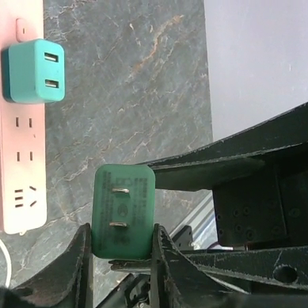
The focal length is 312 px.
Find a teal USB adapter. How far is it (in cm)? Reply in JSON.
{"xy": [33, 71], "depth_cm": 21.0}
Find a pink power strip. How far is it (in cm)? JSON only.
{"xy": [17, 119], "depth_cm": 25.0}
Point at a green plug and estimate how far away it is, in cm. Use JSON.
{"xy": [123, 210], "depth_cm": 13.0}
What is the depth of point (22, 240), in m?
0.301
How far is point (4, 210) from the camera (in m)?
0.253
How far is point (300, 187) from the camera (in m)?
0.159
